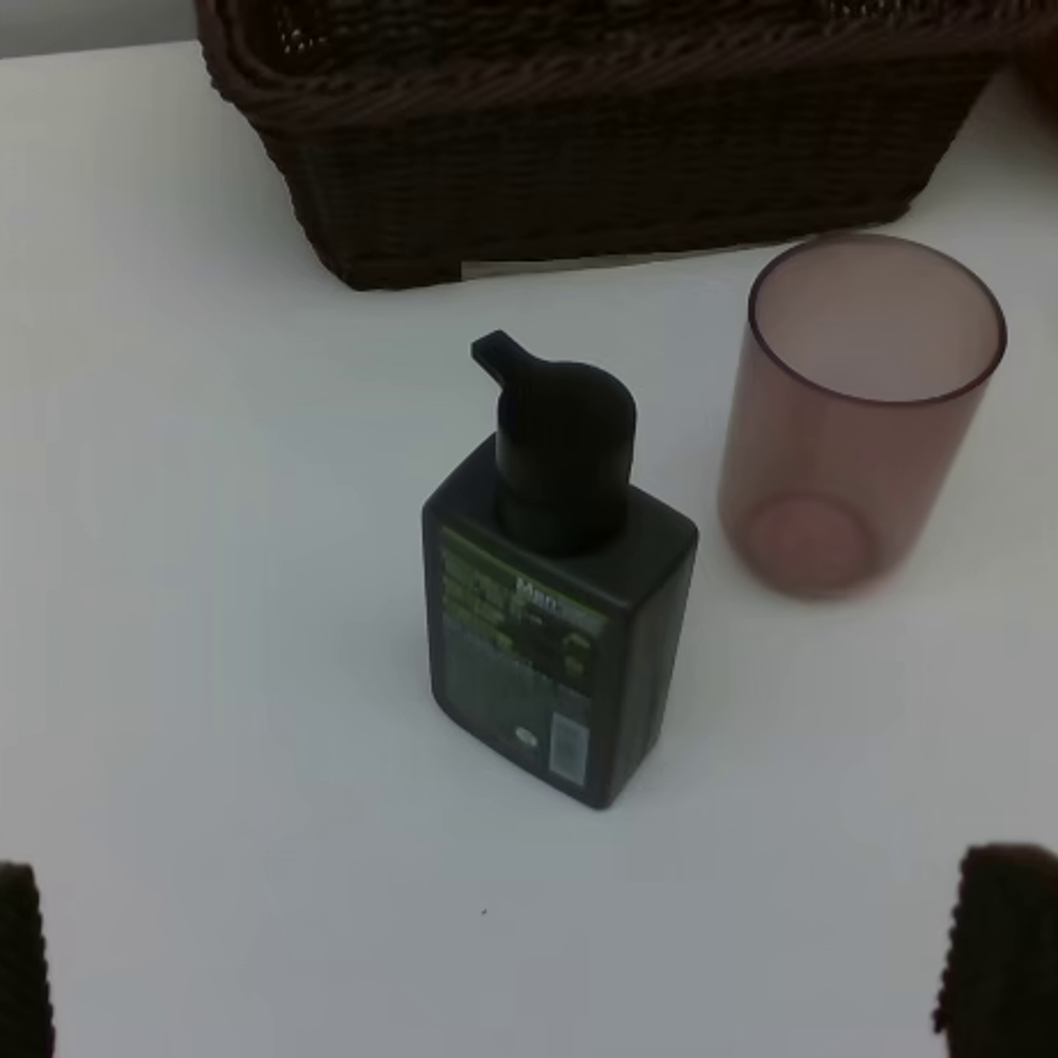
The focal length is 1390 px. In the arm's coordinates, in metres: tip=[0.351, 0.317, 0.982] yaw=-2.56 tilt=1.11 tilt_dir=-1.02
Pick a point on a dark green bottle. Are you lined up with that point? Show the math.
Dark green bottle: at (556, 600)
Spot straight below the gripper: below the picture
Error right in the picture ≈ 0.029 m
Error up in the picture ≈ 0.148 m
Picture right, in the arm's axes = (cos(yaw), sin(yaw)) = (cos(-2.56), sin(-2.56)) = (-0.836, -0.549)
Picture up, in the arm's axes = (-sin(yaw), cos(yaw)) = (0.549, -0.836)
Move = error right × picture right + error up × picture up = 0.029 × (-0.836, -0.549) + 0.148 × (0.549, -0.836) = (0.057, -0.140) m
New position = tip + move = (0.351, 0.317) + (0.057, -0.140) = (0.408, 0.177) m
Length of the move = √(0.057² + (-0.140)²) = 0.151 m
Lined up (within 0.02 m)? 0.151 ≥ 0.02, so no
